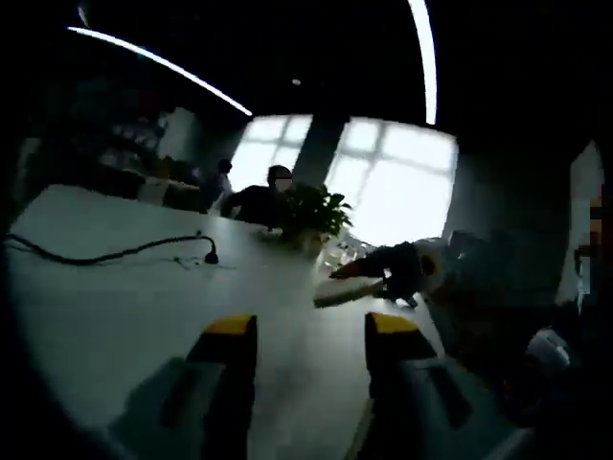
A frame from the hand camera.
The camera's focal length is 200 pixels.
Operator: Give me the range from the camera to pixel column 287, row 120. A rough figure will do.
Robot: ~3.4 m
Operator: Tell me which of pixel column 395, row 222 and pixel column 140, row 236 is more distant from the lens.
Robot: Pixel column 395, row 222
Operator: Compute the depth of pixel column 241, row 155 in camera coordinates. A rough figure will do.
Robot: ~3.8 m
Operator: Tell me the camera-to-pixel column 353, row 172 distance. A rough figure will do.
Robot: ~2.8 m
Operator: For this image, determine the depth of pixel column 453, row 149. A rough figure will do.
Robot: ~2.3 m
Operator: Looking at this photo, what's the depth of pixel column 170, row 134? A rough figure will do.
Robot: ~3.4 m
